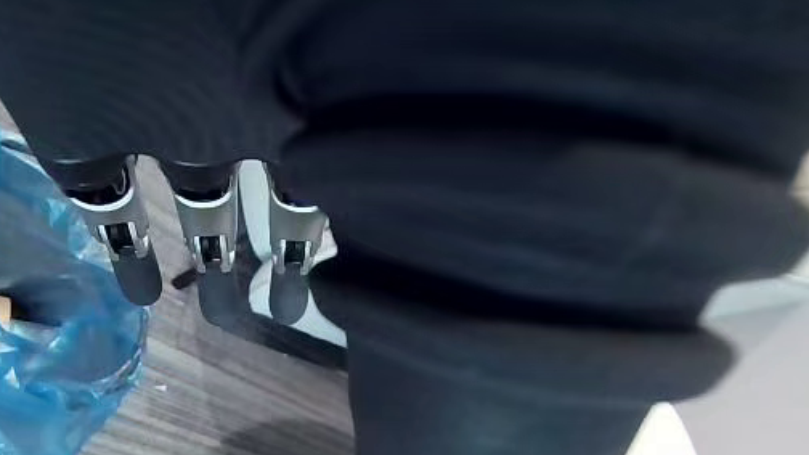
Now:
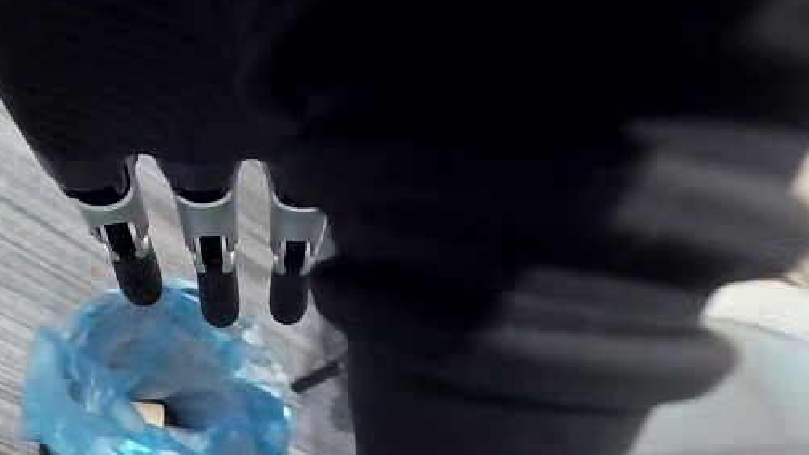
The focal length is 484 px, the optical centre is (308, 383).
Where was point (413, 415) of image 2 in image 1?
on the gripper
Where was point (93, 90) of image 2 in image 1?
on the gripper
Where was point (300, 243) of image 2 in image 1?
on the gripper
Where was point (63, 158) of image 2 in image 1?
on the gripper
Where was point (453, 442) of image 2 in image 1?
on the gripper
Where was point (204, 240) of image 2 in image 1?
on the gripper
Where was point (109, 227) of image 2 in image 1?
on the gripper
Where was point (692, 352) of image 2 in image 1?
on the gripper
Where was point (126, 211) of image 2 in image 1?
on the gripper
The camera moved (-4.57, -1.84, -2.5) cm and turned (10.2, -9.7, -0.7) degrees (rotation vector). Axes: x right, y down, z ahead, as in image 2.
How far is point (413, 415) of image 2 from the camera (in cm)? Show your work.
Same point in image 1: it moves with the camera, so can't triangulate
Depth ≈ 6.7 cm
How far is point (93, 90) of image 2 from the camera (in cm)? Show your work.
Same point in image 1: it moves with the camera, so can't triangulate
Depth ≈ 7.0 cm
